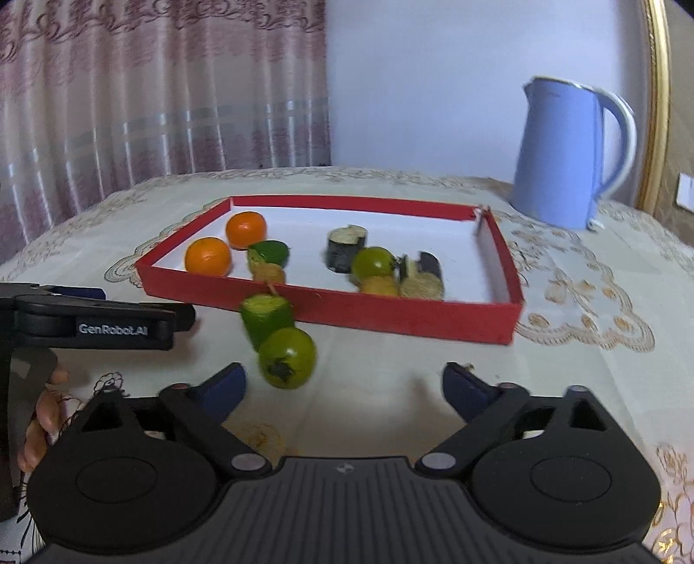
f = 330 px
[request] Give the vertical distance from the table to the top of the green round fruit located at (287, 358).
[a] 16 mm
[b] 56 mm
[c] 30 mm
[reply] c
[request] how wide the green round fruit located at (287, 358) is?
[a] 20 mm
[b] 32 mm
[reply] b
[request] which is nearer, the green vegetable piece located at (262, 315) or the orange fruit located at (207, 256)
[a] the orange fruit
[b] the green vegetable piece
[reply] b
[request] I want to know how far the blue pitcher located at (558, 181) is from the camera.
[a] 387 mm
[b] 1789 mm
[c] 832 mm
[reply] a
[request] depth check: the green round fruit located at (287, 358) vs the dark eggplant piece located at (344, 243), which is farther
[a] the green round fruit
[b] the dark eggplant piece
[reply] b
